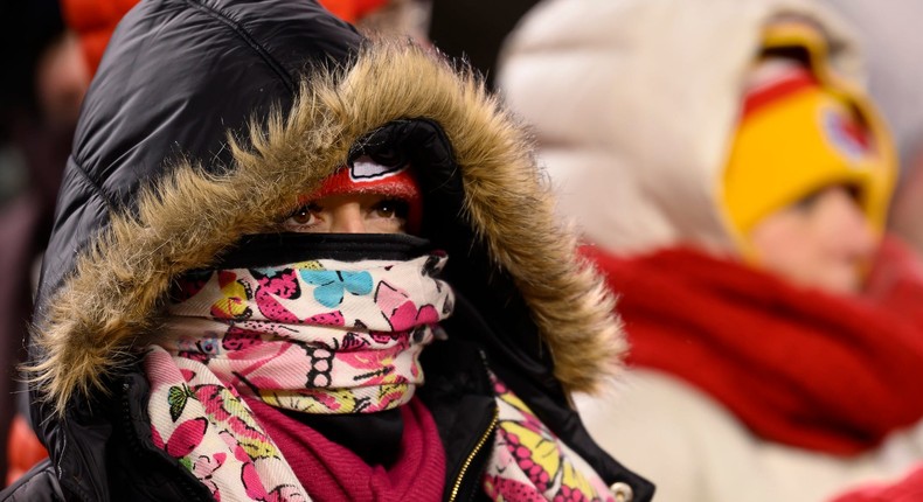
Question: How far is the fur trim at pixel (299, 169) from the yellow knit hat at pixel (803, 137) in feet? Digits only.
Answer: 2.5

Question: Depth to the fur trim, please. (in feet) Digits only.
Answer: 3.7

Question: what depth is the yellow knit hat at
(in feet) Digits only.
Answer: 5.7

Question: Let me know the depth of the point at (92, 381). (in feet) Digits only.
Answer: 3.7

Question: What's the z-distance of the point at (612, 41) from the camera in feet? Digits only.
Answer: 5.8

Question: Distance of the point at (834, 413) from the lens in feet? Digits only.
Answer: 5.4

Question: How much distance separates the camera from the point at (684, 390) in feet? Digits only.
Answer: 5.4

